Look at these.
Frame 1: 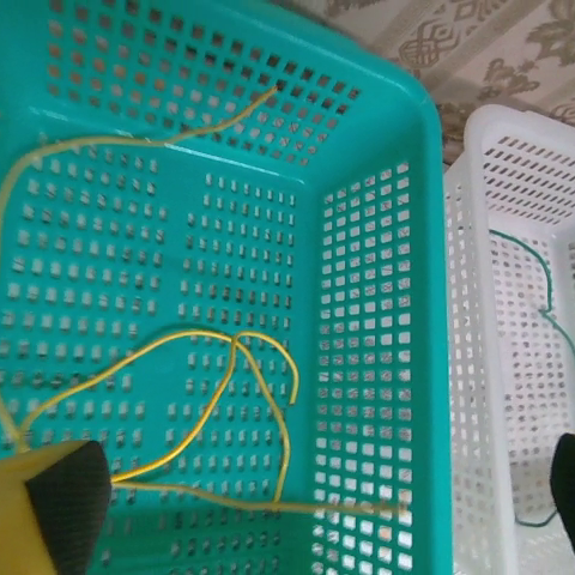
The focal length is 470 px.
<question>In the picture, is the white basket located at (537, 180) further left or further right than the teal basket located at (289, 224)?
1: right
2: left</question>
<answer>1</answer>
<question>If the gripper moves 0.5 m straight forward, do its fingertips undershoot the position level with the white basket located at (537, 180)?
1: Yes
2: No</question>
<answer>2</answer>
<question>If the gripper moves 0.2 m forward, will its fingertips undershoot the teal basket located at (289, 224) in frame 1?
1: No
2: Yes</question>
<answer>2</answer>
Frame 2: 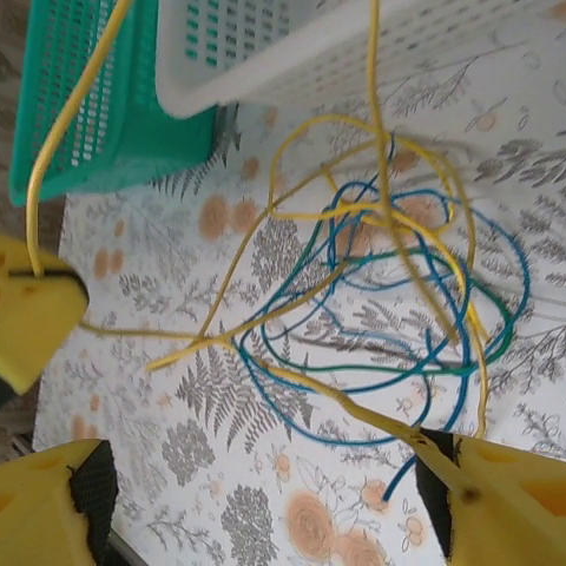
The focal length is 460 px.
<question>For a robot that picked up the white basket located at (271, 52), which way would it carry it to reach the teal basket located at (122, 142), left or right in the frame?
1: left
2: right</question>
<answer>1</answer>
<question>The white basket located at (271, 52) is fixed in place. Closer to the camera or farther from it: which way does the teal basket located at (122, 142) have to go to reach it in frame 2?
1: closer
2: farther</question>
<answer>1</answer>
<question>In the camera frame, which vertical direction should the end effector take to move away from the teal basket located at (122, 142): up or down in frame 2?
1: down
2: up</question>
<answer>1</answer>
